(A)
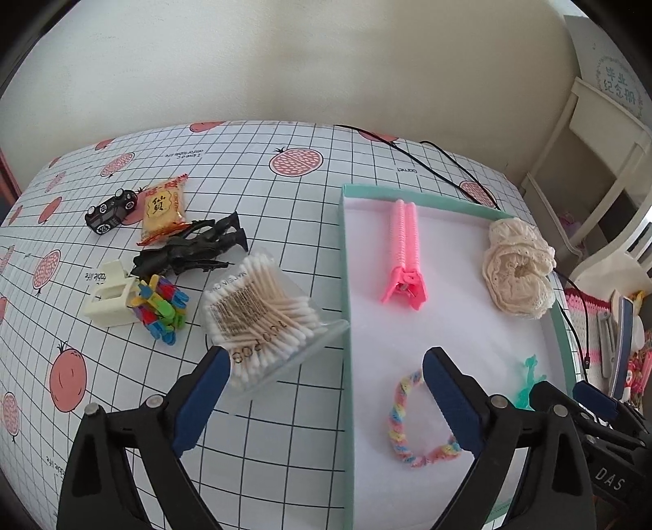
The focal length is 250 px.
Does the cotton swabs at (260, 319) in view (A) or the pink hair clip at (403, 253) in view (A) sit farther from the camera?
the pink hair clip

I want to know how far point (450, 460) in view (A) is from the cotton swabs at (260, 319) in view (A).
~172 millimetres

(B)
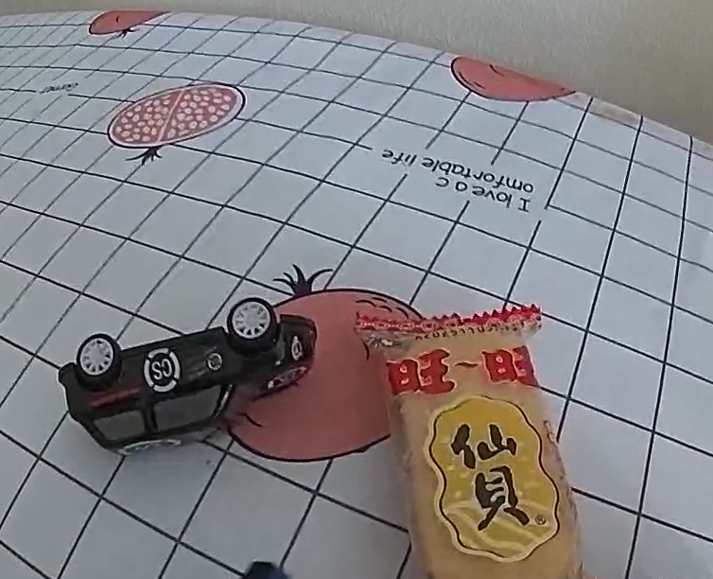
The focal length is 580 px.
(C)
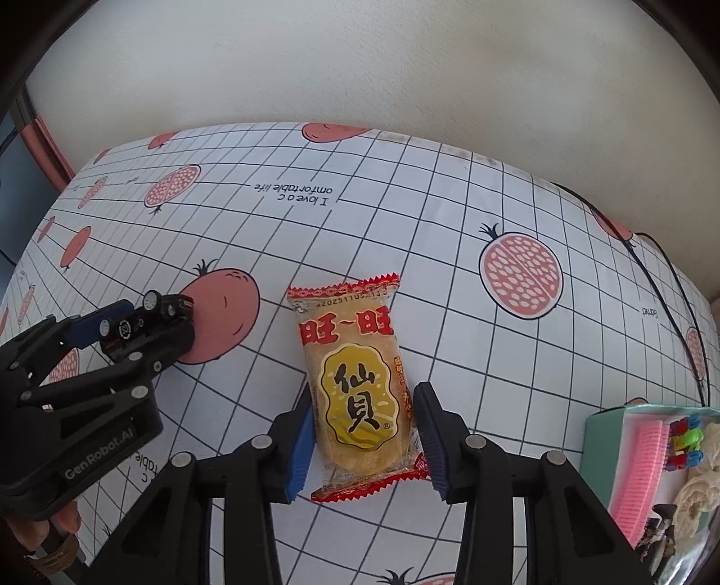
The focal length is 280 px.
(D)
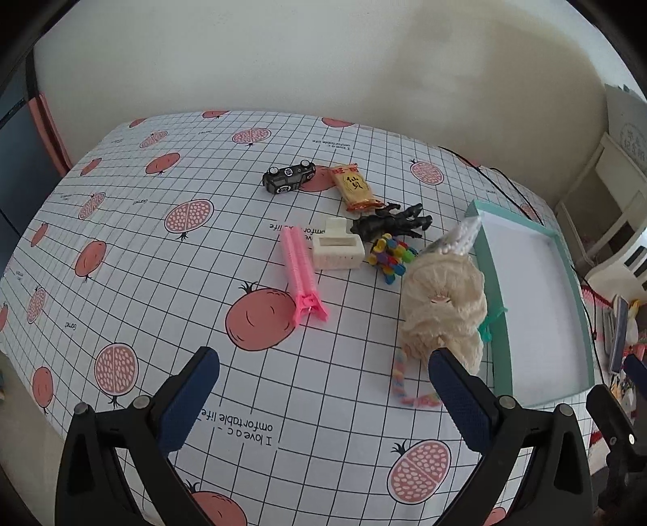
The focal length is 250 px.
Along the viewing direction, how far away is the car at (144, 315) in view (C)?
~114 millimetres

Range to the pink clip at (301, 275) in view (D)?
~233 millimetres

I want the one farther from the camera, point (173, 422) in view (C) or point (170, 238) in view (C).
point (170, 238) in view (C)

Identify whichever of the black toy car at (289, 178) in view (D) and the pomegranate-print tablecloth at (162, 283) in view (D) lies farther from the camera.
the black toy car

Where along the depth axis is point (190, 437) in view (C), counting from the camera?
~119 millimetres

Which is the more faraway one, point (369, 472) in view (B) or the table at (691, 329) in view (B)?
the table at (691, 329) in view (B)

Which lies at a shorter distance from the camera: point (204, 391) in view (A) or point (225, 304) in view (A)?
point (204, 391) in view (A)

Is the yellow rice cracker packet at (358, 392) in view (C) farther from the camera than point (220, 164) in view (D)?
no

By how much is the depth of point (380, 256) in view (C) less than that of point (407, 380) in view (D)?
52 millimetres

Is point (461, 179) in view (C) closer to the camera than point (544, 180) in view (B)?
yes

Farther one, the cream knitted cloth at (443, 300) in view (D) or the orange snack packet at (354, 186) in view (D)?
the orange snack packet

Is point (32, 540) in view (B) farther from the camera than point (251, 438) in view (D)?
no

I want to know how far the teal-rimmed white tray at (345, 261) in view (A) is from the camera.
~180 millimetres

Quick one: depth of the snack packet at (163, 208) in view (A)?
~198 millimetres

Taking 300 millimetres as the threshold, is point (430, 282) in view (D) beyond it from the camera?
no

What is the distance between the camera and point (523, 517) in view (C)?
~99 millimetres

